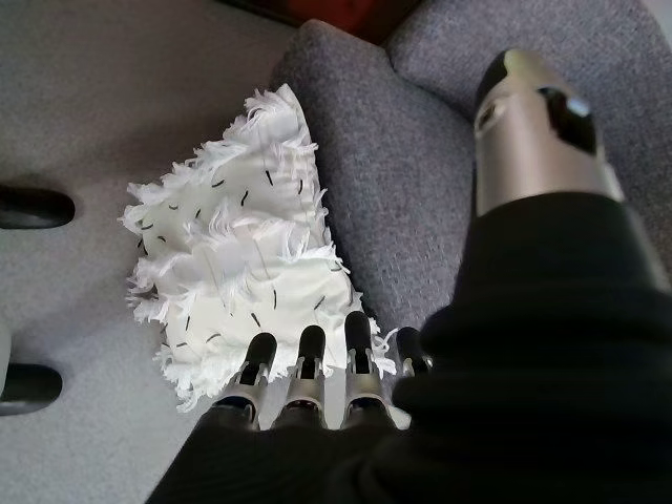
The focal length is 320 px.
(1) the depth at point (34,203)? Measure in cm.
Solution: 51.6
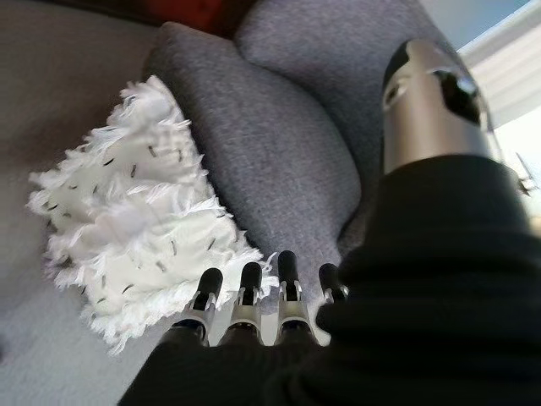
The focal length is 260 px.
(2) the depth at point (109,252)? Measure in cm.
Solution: 44.4
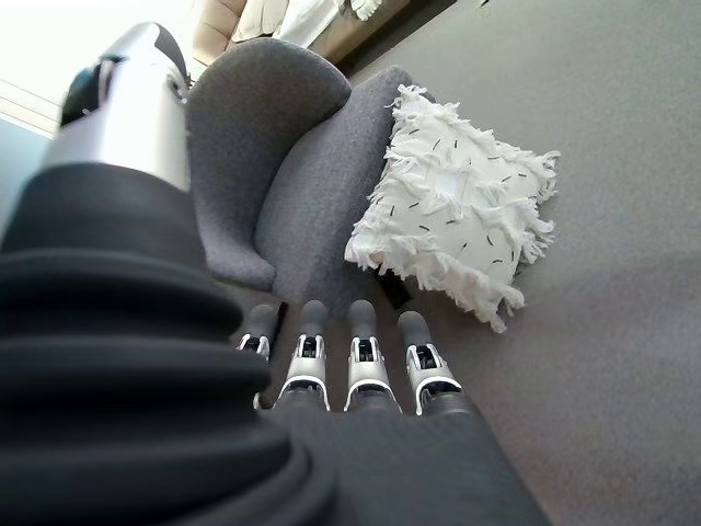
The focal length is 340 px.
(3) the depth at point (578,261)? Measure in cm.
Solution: 70.8
